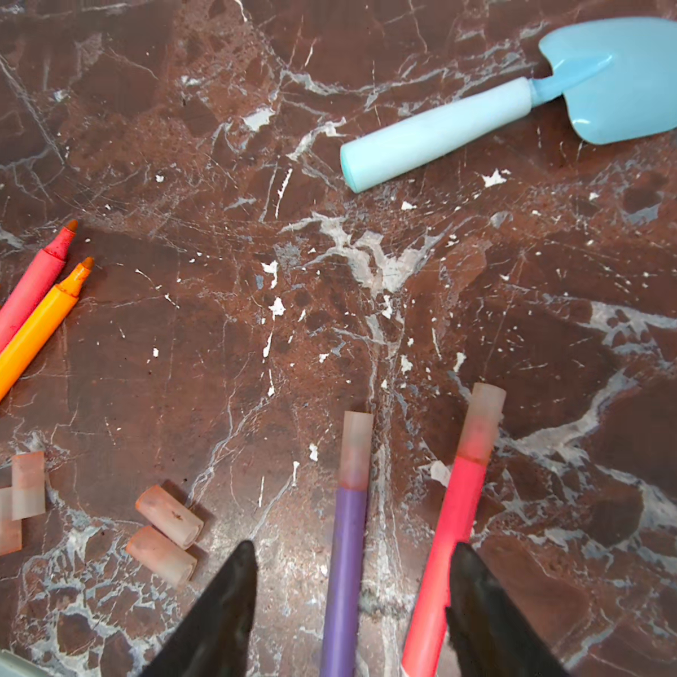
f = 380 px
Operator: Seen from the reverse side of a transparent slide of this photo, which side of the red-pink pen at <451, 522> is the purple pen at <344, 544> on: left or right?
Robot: right
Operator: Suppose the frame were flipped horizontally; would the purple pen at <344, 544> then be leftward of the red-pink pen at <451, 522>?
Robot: no
